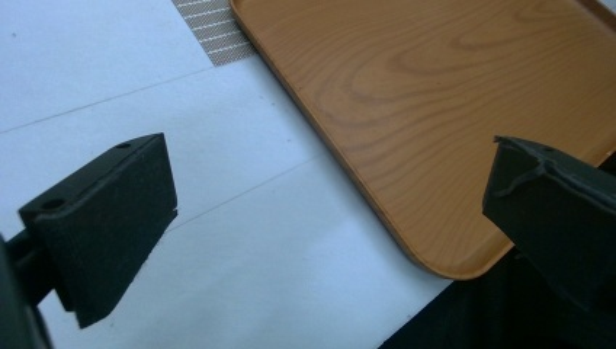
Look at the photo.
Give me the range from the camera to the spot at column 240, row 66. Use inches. 8.7
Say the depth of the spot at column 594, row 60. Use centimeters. 30.7
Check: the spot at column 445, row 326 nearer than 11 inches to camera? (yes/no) Yes.
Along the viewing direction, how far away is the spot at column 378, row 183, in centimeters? 19.7
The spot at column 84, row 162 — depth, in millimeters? 165
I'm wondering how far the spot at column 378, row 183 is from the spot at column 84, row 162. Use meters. 0.166
